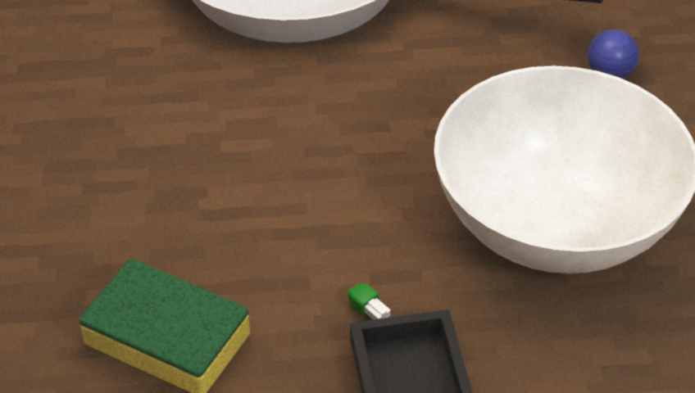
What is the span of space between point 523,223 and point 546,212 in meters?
0.022

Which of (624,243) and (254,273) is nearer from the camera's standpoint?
(624,243)

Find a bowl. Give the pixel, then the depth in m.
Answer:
(565, 167), 1.119 m

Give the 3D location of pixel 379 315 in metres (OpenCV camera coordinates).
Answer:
(0.023, 0.086, 1.012)

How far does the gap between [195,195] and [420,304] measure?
205 mm

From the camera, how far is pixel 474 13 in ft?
4.148

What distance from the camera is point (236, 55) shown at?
1226 mm

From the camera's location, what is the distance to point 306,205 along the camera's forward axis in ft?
3.617

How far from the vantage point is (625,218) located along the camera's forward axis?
1081 mm

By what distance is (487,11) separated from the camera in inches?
49.84

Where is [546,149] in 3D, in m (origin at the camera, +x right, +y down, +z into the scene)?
(0.158, -0.037, 1.121)

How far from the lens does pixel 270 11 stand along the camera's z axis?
1262mm

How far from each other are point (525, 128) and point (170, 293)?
0.315 m

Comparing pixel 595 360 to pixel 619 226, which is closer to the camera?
pixel 595 360

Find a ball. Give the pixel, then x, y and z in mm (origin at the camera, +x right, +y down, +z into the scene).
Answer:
(613, 53), at (220, -119, 1171)

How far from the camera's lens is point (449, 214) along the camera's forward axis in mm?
1095

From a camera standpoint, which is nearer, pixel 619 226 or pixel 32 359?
pixel 32 359

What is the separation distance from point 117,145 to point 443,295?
0.303 metres

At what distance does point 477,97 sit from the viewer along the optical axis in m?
1.089
